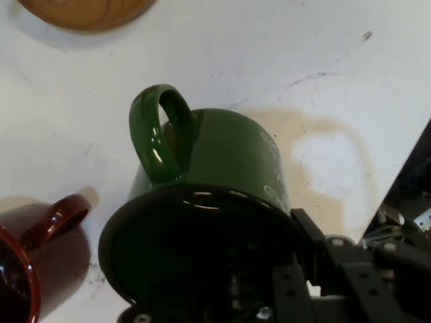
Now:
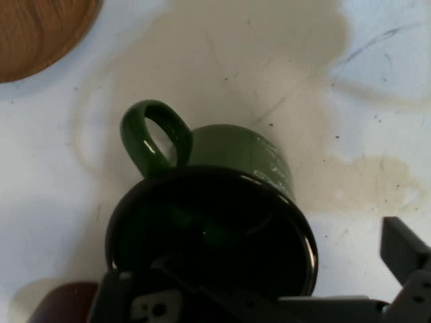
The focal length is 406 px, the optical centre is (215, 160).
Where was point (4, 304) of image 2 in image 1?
out of view
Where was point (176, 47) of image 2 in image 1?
[188, 45]
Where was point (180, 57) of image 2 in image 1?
[188, 52]
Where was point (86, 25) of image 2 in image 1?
[138, 11]
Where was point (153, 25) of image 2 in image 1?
[178, 28]
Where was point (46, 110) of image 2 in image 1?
[87, 62]
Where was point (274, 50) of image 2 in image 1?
[249, 64]
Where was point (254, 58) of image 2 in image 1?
[235, 66]
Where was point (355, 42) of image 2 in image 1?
[300, 74]
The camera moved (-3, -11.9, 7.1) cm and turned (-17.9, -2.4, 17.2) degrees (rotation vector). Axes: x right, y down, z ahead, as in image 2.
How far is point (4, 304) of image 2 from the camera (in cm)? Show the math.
In image 1: out of view, so can't triangulate
Depth ≈ 29.9 cm
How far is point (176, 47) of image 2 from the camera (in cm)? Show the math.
In image 1: (188, 45)
Lens distortion: small
Corrected for the turn = (188, 45) rotated by (17.9, 2.4, -17.2) degrees = (144, -94)
Disparity in y = -94 − 47 = -141 px
Pixels from centre = -94 − 160 = -254 px
Depth = (focal length × move down − pixels from centre × move ahead) ÷ disparity = (406 × (-11.9) − (-254) × 7.1) ÷ (-141) = (-4831.4 − (-1803.4)) ÷ (-141) = -3028 ÷ (-141) = 21.5 cm
